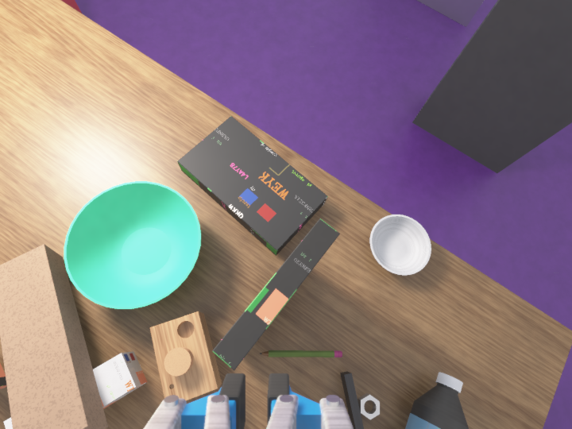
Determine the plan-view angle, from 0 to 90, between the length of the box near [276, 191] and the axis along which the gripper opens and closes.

42 deg.

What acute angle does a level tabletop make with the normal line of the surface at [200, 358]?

90 deg.

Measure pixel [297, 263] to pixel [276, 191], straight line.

22 cm.

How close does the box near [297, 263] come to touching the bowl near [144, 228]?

10 cm.

